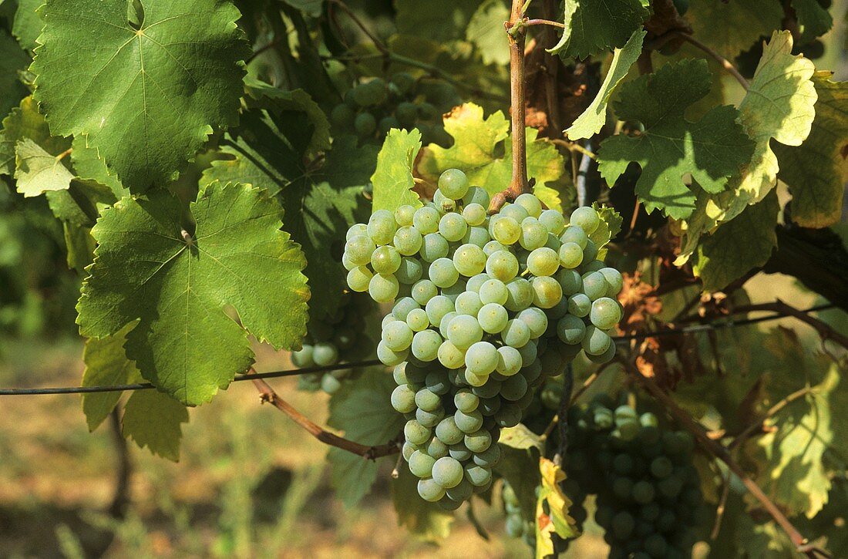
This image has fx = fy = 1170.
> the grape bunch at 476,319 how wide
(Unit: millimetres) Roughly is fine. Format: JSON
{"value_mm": 128}
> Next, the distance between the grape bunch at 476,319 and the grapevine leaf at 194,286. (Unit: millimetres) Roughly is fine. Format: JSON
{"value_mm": 159}
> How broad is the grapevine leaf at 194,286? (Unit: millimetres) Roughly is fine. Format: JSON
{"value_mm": 108}
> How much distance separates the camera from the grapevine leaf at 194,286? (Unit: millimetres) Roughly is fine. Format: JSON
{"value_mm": 602}
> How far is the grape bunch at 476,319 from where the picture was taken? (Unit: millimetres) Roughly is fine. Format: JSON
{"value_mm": 532}
